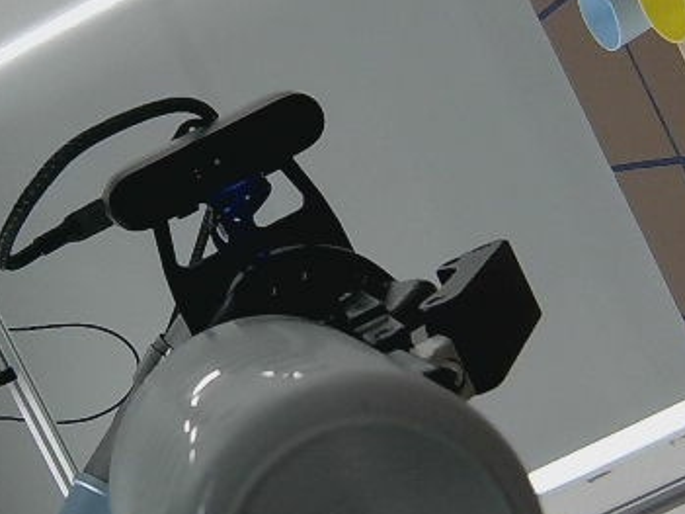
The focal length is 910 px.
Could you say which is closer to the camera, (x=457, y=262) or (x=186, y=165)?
(x=457, y=262)

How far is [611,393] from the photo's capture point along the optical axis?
8.268ft

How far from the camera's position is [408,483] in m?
0.133

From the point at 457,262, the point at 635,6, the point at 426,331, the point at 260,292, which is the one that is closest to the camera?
the point at 426,331

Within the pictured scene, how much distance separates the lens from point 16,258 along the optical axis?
14.45 inches

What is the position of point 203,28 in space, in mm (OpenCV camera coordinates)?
(-377, -624, 2456)

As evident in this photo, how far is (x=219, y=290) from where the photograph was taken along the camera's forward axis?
1.113ft

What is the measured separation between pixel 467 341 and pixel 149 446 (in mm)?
110

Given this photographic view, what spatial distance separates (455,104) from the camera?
247.7 centimetres

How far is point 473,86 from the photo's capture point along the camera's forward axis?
8.116 feet

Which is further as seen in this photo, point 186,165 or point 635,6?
point 635,6

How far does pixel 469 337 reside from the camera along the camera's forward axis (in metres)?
0.249

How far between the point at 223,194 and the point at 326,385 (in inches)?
8.11

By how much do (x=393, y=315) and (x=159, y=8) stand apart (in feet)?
7.677

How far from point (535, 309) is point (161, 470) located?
0.542 ft

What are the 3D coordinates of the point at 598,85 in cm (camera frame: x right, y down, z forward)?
(33.3, -22.5, 123.8)

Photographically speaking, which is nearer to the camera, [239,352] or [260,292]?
[239,352]

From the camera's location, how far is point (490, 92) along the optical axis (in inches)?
97.45

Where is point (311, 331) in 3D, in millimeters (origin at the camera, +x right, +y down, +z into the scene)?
(-7, 16, 191)

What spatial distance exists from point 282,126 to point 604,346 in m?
2.316

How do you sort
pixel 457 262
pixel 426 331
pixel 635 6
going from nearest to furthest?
pixel 426 331 → pixel 457 262 → pixel 635 6

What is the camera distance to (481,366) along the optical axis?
25.3cm

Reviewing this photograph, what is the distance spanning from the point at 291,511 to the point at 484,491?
1.12 inches
